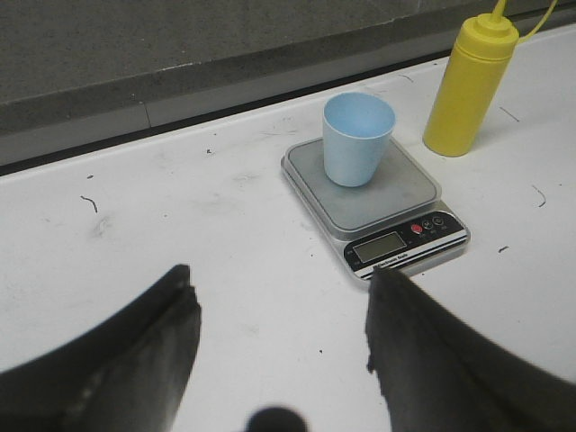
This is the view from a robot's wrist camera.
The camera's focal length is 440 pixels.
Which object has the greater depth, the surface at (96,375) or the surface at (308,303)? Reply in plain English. Comparing the surface at (96,375) with the surface at (308,303), the object at greater depth is the surface at (308,303).
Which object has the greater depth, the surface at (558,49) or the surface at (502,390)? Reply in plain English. Comparing the surface at (558,49) with the surface at (502,390), the object at greater depth is the surface at (558,49).
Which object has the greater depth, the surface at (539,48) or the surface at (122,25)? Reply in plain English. Comparing the surface at (539,48) with the surface at (122,25), the object at greater depth is the surface at (539,48).
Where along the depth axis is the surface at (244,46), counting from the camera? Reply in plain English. The surface at (244,46) sits 0.591 m from the camera.
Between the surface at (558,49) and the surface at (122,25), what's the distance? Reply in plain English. From the surface at (558,49) to the surface at (122,25) it is 0.736 m.
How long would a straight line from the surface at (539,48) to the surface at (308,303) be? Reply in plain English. The 3D distance between the surface at (539,48) and the surface at (308,303) comes to 0.675 m.
